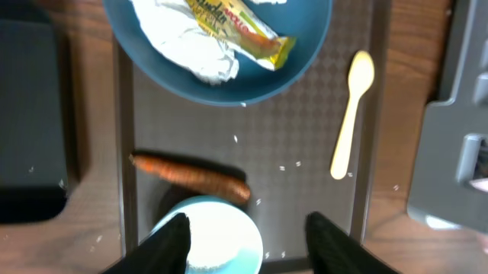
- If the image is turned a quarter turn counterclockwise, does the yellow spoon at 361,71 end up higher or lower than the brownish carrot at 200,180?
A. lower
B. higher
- B
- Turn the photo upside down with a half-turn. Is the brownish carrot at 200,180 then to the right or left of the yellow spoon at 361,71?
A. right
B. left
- A
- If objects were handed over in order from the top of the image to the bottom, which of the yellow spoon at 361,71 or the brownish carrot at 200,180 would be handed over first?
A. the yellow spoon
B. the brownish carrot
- A
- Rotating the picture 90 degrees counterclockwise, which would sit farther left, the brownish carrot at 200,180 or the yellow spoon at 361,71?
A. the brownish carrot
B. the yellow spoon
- B
